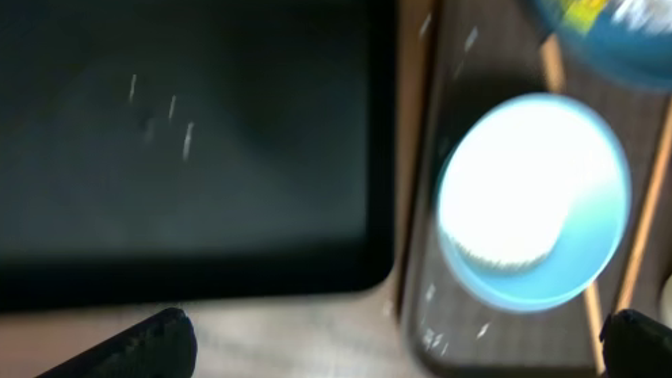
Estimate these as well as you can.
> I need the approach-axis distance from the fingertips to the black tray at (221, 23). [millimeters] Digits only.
190
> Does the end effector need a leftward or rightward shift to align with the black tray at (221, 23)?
left
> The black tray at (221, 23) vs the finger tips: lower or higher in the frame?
higher
